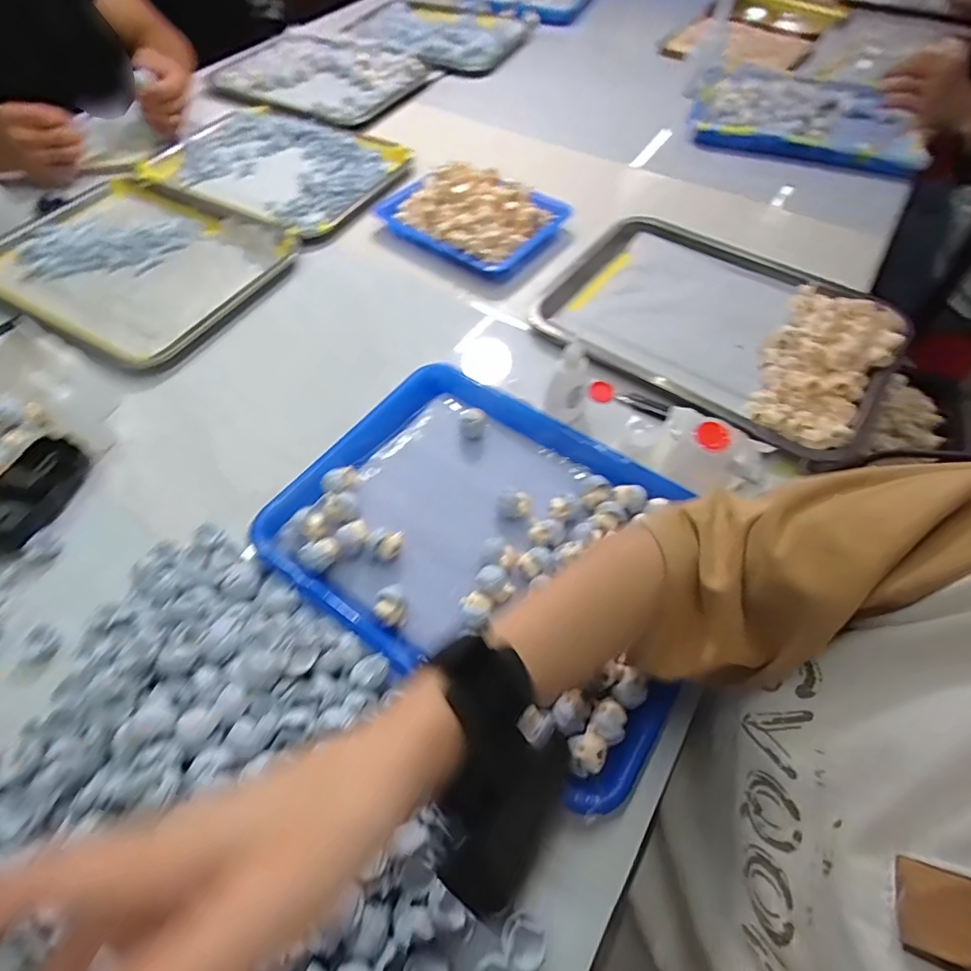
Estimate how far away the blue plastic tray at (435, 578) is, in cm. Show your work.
Endpoints: (267, 502), (634, 788)
Real size ≈ 37.6 cm
Size in pixels = √((634 - 267)² + (788 - 502)²) = 465 px
Focal length ≈ 490 px
Distance = focal length × real size / size in pixels = 490 × 37.6 / 465 = 39.6 cm
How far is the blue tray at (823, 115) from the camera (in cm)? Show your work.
Endpoints: (690, 112), (925, 149)
Real size ≈ 39.4 cm
Size in pixels = √((925 - 690)² + (149 - 112)²) = 238 px
Distance = focal length × real size / size in pixels = 490 × 39.4 / 238 = 81.1 cm
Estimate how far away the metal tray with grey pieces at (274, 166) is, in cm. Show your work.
Endpoints: (138, 175), (412, 158)
Real size ≈ 41.0 cm
Size in pixels = √((412 - 138)² + (175 - 158)²) = 275 px
Distance = focal length × real size / size in pixels = 490 × 41.0 / 275 = 73.1 cm
